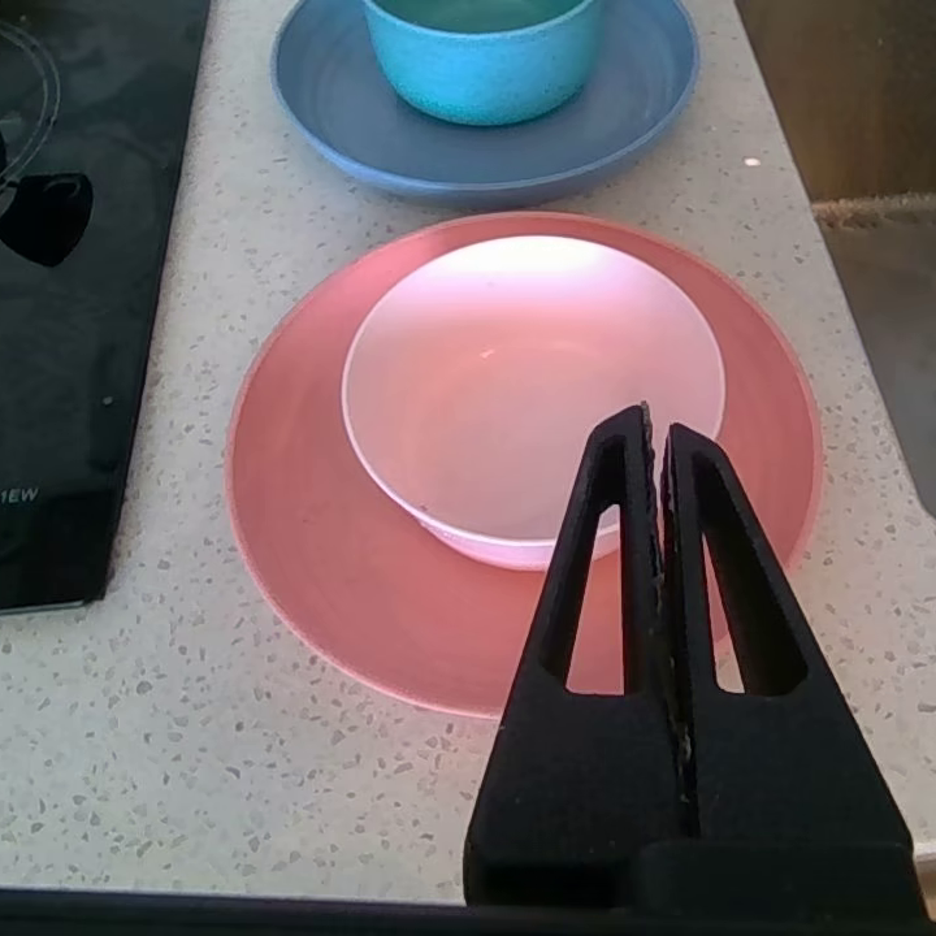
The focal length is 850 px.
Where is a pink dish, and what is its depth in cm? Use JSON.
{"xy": [531, 378], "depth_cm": 28.6}
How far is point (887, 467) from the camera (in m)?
0.30
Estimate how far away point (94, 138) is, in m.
0.35
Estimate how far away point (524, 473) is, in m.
0.28
